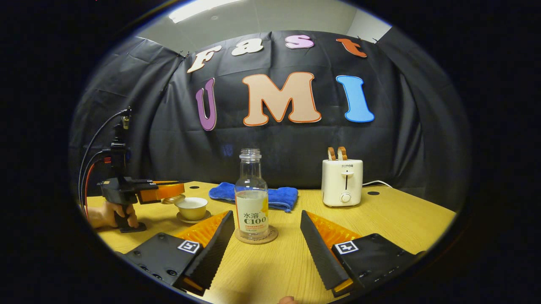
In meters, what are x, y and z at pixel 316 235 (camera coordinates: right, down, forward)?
(0.039, 0.078, 0.092)

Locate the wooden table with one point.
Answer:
(380,219)

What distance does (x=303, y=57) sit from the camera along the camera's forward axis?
2.107ft

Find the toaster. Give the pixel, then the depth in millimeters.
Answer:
[342, 182], 419 millimeters

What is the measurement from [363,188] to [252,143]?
706 millimetres

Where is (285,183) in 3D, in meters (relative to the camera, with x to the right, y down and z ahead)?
(0.080, 0.176, 0.733)

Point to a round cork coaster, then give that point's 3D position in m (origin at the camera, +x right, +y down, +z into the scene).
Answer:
[256, 236], at (-0.034, 0.216, 0.264)

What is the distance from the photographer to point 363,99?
578mm

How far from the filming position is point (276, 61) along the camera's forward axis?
686 mm

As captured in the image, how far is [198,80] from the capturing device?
816mm

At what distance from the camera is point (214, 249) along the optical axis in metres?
0.073

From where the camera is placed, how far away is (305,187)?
712mm

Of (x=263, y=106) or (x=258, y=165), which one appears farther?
(x=263, y=106)

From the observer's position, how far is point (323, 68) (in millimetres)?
622

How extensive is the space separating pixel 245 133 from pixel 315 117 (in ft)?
1.321

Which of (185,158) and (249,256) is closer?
(249,256)

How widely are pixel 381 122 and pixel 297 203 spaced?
0.685 m

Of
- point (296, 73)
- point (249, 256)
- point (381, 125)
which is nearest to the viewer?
point (249, 256)

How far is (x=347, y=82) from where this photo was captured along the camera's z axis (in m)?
0.592

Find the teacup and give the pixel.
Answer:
[192, 208]

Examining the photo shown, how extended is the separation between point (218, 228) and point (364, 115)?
81.7cm

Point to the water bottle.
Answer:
[251,194]
